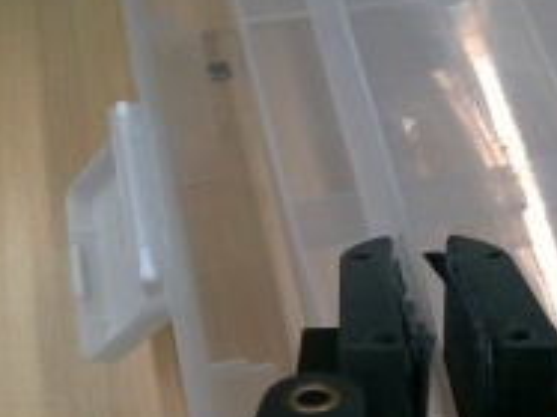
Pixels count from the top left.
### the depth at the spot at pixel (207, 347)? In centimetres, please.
17.0 centimetres.

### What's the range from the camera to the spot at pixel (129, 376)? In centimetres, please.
26.7 centimetres.

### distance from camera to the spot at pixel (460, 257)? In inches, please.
3.9 inches.

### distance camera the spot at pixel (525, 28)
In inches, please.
9.1 inches.

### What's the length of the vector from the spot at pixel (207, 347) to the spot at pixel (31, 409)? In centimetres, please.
12.6 centimetres.

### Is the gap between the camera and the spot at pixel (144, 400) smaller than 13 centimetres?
No.

